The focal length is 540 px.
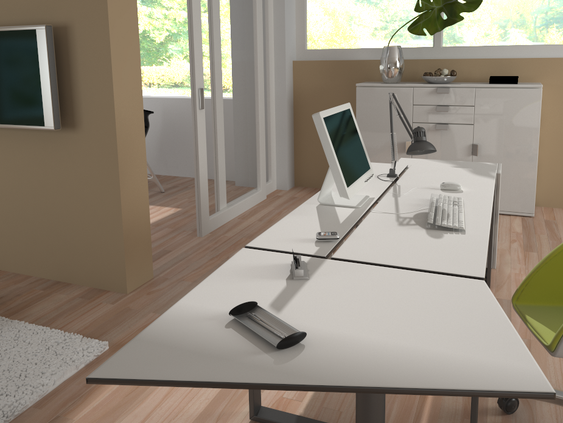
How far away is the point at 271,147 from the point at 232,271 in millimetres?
3684

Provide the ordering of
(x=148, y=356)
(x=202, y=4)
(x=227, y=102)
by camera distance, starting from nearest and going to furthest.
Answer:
1. (x=148, y=356)
2. (x=202, y=4)
3. (x=227, y=102)

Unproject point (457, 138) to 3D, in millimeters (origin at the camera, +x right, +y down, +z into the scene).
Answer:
(1499, -617, 4515)

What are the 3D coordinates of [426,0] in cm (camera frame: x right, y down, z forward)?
(128, -184, 453)

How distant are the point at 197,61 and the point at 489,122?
244 cm

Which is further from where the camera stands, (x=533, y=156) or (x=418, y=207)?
(x=533, y=156)

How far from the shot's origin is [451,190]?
2.62 meters

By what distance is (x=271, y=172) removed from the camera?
5380mm

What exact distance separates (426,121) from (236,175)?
171cm

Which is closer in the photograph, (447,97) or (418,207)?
(418,207)

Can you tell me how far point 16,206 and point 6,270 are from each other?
1.52ft

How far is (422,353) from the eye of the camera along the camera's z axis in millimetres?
1247

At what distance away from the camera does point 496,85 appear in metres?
4.28

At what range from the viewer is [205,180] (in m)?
4.09

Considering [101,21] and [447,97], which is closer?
[101,21]

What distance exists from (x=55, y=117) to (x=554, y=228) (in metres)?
3.67

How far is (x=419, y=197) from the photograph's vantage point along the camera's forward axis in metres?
2.51

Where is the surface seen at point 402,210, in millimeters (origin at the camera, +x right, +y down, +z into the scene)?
(518, -5, 2314)

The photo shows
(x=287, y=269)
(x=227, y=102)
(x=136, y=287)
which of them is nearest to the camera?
(x=287, y=269)

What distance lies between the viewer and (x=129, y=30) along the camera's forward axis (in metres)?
2.93

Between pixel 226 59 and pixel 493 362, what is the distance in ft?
11.5

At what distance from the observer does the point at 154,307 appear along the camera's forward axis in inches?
120

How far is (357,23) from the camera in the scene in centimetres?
503
